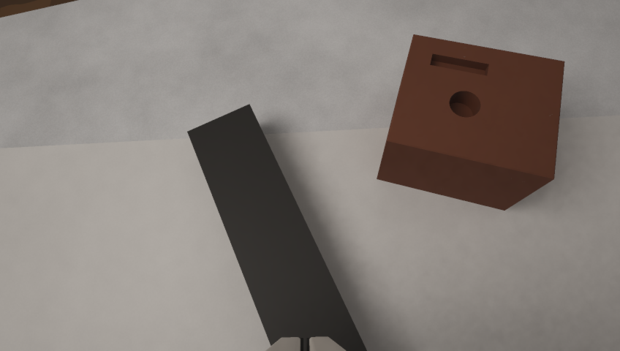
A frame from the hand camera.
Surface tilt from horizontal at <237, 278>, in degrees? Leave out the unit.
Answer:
0
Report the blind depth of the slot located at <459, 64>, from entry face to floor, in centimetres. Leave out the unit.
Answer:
0.4
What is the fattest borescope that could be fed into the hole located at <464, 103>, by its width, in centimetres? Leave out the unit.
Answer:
1.2
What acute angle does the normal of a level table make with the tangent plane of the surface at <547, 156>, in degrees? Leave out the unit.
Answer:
90
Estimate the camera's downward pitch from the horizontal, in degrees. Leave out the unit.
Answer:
69
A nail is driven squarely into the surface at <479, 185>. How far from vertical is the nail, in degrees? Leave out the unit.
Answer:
90
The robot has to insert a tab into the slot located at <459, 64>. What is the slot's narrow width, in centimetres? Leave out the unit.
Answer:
0.6
